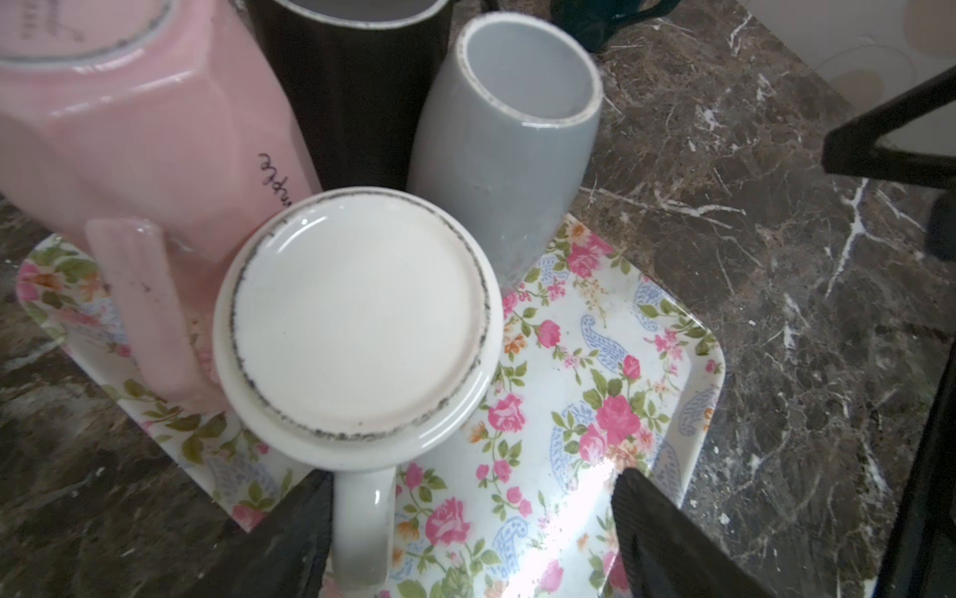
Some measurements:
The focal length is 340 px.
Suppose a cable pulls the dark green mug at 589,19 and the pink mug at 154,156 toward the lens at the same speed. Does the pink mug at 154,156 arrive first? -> Yes
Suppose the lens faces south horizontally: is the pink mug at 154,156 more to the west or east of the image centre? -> East
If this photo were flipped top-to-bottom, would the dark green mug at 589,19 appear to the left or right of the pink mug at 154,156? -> Right
